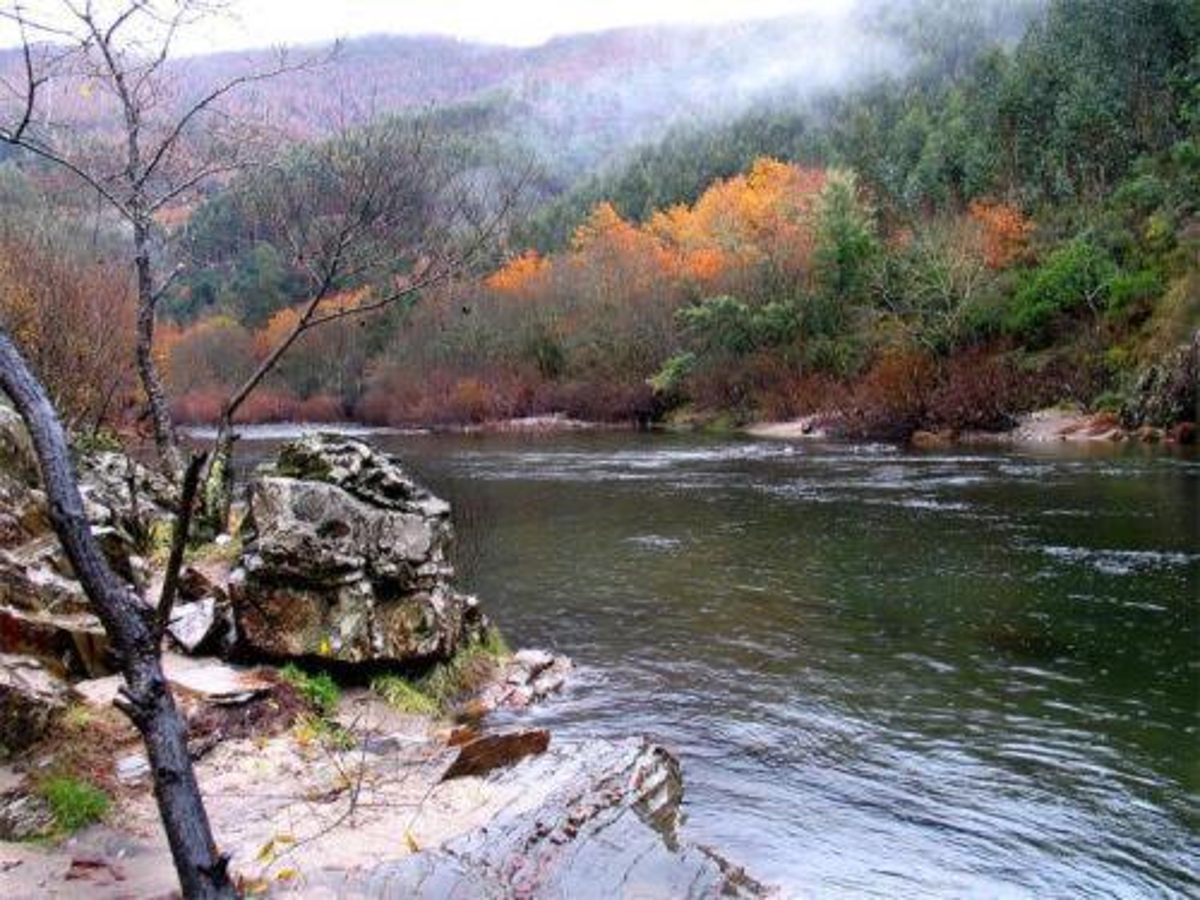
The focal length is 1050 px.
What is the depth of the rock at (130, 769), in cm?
651.2
